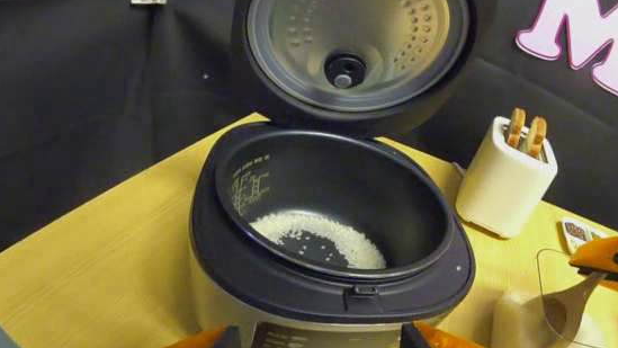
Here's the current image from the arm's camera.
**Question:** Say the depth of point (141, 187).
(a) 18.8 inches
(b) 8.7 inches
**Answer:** a

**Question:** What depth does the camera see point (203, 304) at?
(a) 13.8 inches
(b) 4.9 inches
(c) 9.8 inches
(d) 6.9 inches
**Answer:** c

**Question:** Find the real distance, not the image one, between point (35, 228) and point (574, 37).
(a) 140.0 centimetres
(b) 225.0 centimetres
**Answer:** a

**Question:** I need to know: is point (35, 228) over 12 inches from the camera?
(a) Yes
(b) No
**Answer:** a

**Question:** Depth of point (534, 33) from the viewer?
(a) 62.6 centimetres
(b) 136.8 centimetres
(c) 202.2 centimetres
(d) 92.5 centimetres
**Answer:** a

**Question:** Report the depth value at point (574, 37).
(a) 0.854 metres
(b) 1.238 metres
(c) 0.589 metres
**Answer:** c

